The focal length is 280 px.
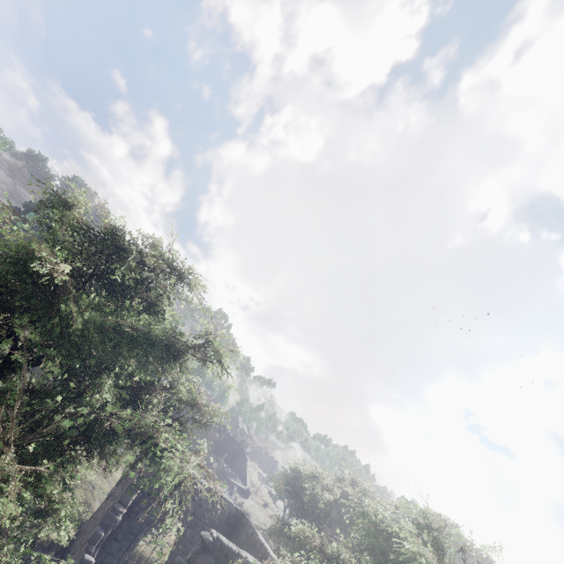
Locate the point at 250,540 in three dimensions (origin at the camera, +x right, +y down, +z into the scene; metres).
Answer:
(-1.33, 10.98, 11.98)

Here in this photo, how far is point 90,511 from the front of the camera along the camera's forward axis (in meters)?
13.6

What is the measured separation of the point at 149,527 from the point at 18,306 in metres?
12.0

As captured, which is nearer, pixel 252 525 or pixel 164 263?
pixel 164 263

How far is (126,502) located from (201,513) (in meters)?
3.97

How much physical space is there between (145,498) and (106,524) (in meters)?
2.31

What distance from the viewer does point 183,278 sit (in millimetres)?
6059

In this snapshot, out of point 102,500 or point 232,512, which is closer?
point 232,512

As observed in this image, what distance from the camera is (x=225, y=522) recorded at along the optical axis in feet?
43.4

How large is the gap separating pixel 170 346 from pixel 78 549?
10.4 m

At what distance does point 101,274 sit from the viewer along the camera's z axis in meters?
5.61

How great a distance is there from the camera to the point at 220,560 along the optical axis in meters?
8.15

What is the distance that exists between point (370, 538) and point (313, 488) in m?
15.5

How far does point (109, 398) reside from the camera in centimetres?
556

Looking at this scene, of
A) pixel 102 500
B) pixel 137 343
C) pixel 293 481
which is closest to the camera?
pixel 137 343

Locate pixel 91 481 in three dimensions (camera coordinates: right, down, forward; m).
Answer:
(-10.59, 11.08, 15.65)

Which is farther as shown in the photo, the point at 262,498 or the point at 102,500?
the point at 262,498

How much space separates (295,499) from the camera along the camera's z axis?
1991cm

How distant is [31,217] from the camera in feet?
90.9

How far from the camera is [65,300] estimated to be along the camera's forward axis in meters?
4.17

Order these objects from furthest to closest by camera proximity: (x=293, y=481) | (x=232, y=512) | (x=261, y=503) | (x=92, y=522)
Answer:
(x=261, y=503), (x=293, y=481), (x=232, y=512), (x=92, y=522)

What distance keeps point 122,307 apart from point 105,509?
10.5 m

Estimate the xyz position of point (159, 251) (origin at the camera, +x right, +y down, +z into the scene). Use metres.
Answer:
(-2.53, -0.63, 5.85)
